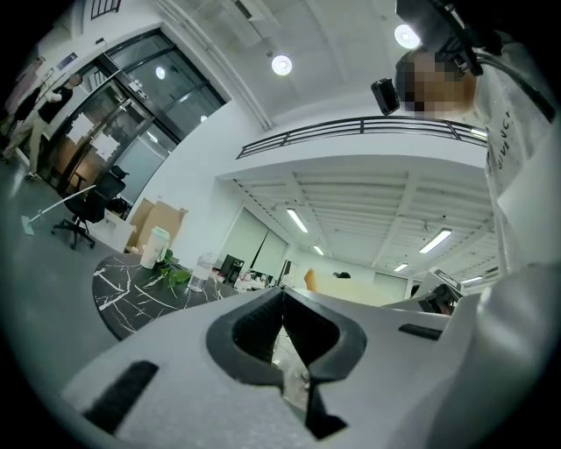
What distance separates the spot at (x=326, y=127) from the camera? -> 2.21 meters
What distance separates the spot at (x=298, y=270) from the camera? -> 6.56 meters
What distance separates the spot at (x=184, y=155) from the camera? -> 2.47 meters
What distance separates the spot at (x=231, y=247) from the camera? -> 4.04 meters
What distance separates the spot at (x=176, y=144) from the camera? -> 2.45 meters
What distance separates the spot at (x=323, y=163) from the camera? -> 1.66 meters
